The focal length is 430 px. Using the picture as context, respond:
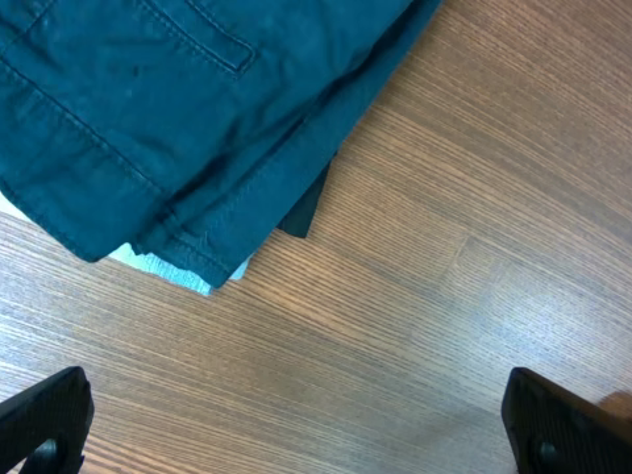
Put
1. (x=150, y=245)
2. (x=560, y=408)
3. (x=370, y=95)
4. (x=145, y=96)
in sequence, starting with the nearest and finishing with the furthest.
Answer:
1. (x=560, y=408)
2. (x=145, y=96)
3. (x=150, y=245)
4. (x=370, y=95)

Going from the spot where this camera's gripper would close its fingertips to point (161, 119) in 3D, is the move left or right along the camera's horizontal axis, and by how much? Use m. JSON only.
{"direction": "left", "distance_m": 0.054}

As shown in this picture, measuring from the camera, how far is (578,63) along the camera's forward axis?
10.83 inches

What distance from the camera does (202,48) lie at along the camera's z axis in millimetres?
163

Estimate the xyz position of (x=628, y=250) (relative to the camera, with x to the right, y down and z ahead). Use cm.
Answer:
(22.2, 1.0, 30.9)

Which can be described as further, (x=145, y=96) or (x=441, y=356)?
(x=441, y=356)

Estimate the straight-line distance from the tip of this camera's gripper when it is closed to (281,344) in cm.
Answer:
17.9

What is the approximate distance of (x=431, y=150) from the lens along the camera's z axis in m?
0.27

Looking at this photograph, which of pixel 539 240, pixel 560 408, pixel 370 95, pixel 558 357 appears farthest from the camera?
pixel 558 357

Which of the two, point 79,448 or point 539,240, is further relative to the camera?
point 539,240

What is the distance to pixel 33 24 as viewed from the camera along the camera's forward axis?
0.15 m

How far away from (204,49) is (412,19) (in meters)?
0.10

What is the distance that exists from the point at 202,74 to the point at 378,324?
188 mm

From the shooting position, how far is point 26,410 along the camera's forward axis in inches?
2.83

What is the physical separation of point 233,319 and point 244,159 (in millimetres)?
116

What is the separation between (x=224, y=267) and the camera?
205mm

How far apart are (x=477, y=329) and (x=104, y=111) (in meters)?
0.26

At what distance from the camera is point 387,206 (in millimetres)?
267

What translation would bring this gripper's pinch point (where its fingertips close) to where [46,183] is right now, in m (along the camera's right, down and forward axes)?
(-0.097, -0.054, 0.061)

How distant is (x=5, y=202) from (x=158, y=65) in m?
0.13

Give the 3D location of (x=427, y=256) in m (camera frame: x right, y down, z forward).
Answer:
(0.072, 0.012, 0.279)

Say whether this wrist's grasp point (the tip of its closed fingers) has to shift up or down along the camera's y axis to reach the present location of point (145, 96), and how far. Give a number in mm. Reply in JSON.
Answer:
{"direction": "up", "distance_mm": 87}

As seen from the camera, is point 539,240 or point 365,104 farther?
point 539,240

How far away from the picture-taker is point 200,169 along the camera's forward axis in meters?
0.16

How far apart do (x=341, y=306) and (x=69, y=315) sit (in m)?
0.16

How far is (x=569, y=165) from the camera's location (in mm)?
287

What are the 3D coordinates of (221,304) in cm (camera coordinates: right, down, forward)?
(-5.7, 4.1, 25.8)
